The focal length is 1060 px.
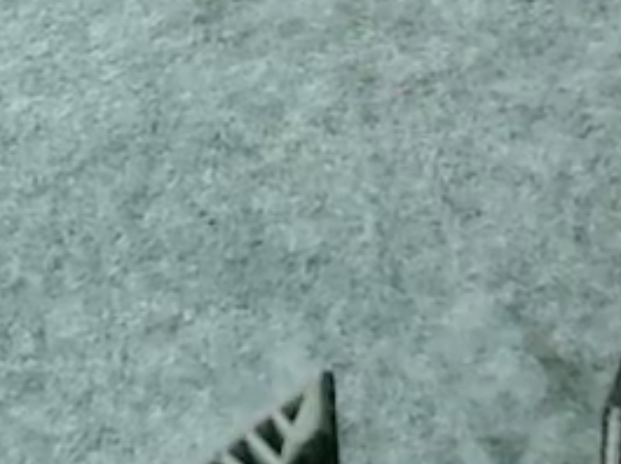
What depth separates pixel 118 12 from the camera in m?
0.258

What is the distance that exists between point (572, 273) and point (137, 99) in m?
0.110

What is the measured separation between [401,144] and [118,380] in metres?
0.071

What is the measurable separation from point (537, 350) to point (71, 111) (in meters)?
0.125

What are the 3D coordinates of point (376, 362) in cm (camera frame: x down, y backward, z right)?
(2.3, -18.8, 1.2)

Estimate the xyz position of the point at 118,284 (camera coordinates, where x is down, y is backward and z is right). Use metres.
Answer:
(0.011, -0.219, -0.038)

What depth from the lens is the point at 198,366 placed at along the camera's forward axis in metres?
0.204

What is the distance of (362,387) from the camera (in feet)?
0.616

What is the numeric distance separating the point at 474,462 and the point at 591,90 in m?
0.074

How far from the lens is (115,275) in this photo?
220 millimetres

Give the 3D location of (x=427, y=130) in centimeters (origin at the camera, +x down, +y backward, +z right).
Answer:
(-2.0, -20.6, 2.3)

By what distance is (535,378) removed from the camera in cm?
17.5

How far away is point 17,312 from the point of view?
8.85 inches

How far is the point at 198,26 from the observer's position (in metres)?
0.245

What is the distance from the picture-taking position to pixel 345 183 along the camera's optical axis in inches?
8.21

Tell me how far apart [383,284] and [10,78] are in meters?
0.115

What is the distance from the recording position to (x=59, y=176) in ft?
0.784

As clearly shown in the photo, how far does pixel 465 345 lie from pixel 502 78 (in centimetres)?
5.6
